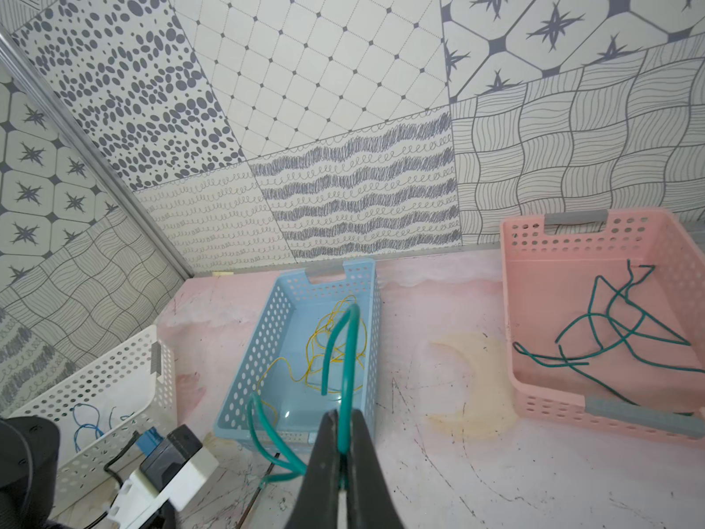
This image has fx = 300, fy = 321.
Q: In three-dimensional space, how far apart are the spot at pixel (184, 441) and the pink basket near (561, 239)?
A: 57 cm
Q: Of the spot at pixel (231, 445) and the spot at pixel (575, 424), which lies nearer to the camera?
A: the spot at pixel (575, 424)
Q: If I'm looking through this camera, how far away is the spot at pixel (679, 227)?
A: 41 cm
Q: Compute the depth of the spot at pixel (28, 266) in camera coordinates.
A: 57 cm
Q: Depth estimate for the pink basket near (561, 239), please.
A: 50 cm
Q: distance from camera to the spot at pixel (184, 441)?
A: 23 cm
